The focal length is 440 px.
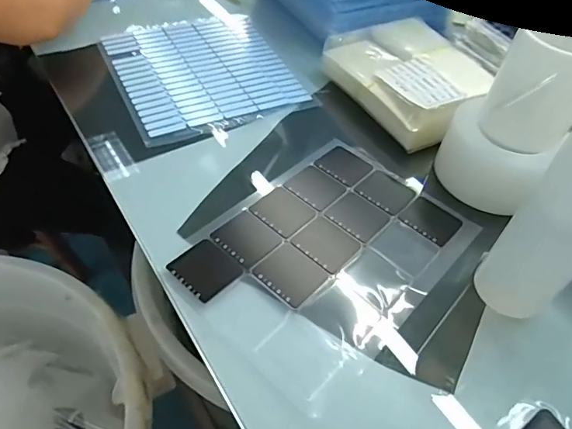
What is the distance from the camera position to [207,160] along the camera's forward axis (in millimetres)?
513

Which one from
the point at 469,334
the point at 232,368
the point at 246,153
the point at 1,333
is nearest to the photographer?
the point at 232,368

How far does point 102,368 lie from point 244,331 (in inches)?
18.41

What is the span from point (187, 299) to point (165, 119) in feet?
0.85

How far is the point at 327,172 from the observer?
19.90 inches

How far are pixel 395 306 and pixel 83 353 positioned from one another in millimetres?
553

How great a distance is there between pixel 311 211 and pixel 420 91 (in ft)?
0.69

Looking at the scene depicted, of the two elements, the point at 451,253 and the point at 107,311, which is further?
the point at 107,311

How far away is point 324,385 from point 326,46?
456mm

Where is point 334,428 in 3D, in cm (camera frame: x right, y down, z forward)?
(3.7, 16.0, 33.0)

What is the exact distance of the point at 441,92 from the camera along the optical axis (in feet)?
1.75

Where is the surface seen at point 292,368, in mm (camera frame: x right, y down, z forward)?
(5, 125, 356)

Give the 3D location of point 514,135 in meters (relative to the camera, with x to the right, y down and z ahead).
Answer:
(0.234, -0.081, 0.452)

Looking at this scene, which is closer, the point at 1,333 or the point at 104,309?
the point at 104,309

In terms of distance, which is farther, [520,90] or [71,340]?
[71,340]

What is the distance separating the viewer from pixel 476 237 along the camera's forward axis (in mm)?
466

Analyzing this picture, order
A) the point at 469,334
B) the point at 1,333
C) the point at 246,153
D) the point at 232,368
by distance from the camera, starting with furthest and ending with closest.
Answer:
the point at 1,333 > the point at 246,153 > the point at 469,334 > the point at 232,368

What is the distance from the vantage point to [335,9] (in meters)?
0.64

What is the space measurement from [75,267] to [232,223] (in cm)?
84.4

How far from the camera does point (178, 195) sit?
0.47 meters

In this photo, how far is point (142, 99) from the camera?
0.57 metres

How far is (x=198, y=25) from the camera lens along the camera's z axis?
2.324 feet

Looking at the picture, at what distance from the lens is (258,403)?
341 millimetres
